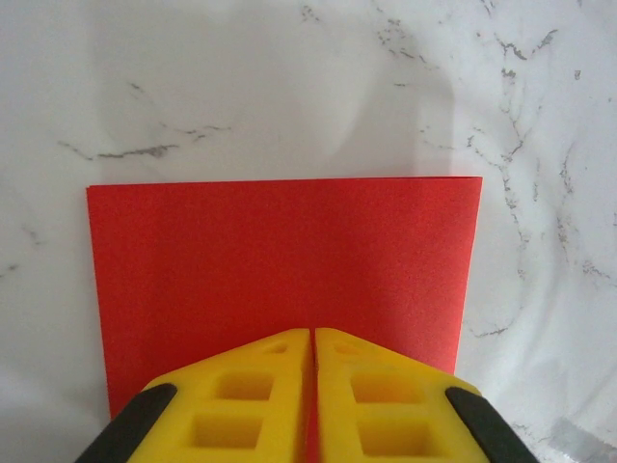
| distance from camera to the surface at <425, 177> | 9.9 cm. |
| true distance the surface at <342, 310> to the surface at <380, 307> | 1.2 cm. |
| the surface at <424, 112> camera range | 9.7 cm. |
